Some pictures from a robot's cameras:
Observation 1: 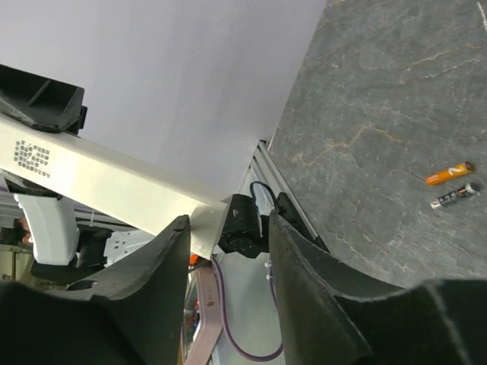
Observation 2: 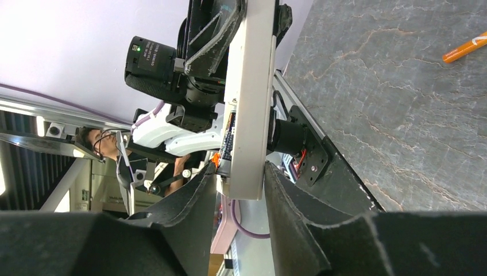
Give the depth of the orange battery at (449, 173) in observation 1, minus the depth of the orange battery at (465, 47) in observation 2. 3.0in
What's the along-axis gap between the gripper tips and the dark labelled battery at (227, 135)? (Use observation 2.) 0.6in
